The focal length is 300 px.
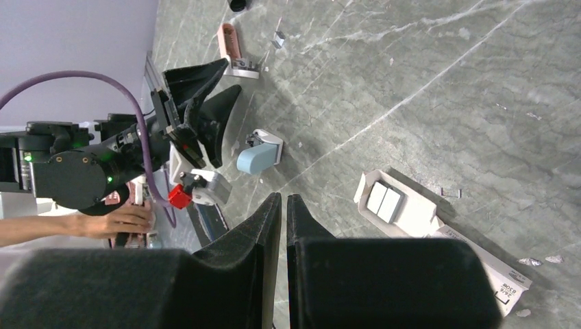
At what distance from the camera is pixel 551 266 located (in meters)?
0.164

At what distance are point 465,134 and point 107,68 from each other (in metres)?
0.876

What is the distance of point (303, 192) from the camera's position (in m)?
0.329

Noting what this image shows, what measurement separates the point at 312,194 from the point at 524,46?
0.212m

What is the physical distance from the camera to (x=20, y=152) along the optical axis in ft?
1.050

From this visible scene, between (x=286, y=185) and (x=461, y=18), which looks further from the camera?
(x=286, y=185)

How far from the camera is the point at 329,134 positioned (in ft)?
0.956

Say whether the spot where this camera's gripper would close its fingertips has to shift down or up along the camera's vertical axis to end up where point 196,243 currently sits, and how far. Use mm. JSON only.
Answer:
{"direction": "down", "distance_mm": 144}

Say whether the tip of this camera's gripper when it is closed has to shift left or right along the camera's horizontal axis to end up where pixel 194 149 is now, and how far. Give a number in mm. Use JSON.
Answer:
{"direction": "left", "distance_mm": 109}

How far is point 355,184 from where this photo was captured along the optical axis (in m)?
0.270

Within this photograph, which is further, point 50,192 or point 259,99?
point 259,99

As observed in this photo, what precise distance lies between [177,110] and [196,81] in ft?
0.183

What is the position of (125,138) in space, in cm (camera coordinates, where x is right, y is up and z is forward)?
(-19.6, 2.8, 33.9)

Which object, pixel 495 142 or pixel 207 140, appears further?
pixel 207 140

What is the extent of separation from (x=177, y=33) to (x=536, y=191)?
0.661 m

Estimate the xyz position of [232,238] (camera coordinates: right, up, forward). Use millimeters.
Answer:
(-19, -22, 88)

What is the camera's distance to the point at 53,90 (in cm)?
74.8

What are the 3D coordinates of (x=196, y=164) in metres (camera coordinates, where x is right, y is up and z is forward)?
(-0.117, -0.002, 0.349)

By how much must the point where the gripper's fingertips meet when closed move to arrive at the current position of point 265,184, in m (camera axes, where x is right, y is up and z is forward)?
(-0.034, -0.009, 0.239)

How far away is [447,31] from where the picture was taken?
0.198 meters

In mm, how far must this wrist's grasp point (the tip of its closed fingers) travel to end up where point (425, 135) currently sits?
126

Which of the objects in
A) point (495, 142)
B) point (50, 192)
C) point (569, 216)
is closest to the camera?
point (569, 216)

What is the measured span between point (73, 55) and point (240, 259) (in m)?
0.886

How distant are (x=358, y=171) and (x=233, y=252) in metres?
0.204

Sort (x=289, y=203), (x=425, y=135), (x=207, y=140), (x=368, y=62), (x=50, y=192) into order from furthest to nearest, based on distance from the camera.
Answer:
(x=207, y=140)
(x=50, y=192)
(x=368, y=62)
(x=425, y=135)
(x=289, y=203)

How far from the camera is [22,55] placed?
667mm

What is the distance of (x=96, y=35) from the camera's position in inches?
28.15
